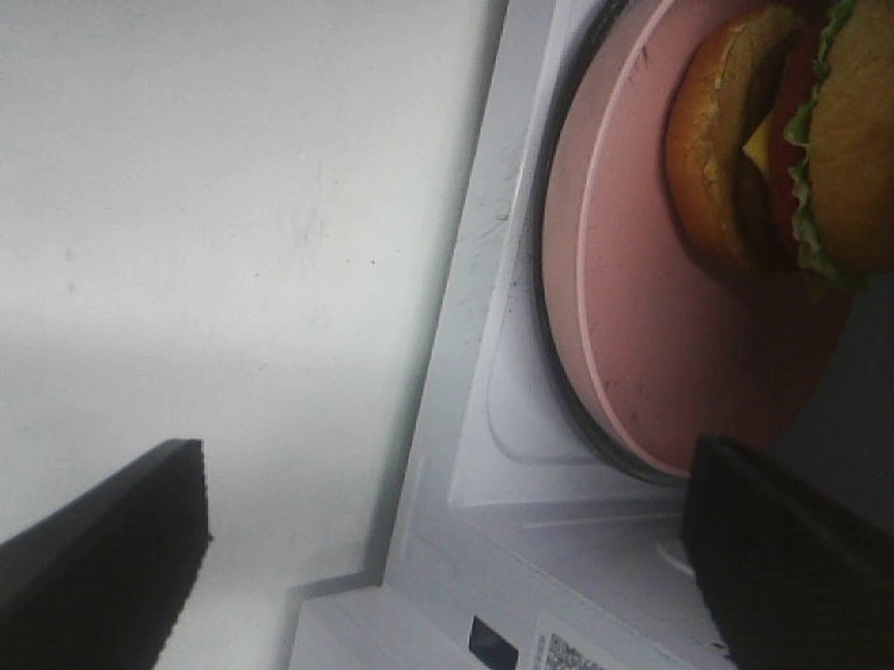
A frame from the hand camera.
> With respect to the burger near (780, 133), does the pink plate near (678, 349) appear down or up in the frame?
Down.
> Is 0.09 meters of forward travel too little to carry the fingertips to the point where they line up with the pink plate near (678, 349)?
Yep.
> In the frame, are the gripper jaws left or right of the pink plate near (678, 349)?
Left.
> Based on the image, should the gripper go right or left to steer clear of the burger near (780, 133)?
Left.
